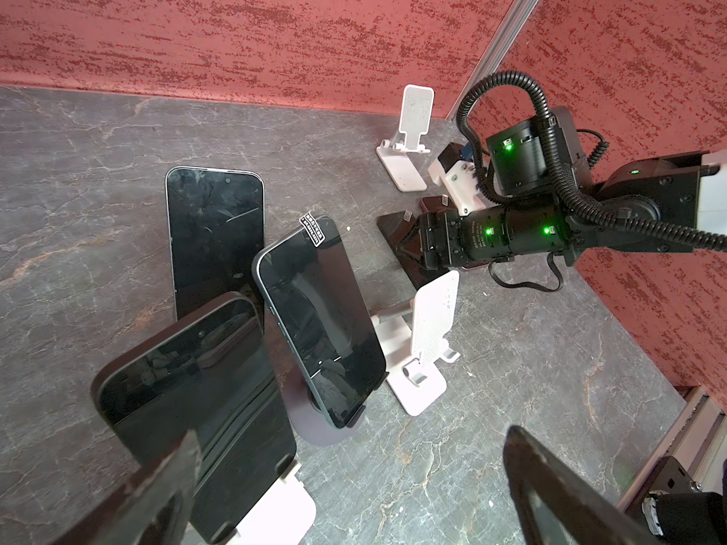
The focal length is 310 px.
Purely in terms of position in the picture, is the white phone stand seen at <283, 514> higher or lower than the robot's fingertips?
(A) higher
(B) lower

(B) lower

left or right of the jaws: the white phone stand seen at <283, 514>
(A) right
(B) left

(B) left

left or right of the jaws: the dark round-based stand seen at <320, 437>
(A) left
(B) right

(A) left

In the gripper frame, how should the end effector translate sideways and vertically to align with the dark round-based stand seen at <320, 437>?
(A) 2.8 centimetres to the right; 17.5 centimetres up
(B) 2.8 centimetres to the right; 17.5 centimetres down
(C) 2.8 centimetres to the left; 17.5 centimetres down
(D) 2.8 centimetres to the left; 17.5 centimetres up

(C) 2.8 centimetres to the left; 17.5 centimetres down

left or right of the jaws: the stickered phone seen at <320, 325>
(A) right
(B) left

(B) left

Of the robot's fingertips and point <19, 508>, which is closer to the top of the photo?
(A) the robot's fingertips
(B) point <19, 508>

(A) the robot's fingertips

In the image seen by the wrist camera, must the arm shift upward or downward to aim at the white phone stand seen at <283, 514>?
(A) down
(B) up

(A) down

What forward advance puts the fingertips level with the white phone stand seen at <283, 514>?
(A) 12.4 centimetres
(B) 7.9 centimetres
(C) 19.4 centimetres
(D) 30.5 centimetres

(B) 7.9 centimetres

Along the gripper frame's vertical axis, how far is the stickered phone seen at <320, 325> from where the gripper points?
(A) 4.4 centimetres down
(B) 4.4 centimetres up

(A) 4.4 centimetres down

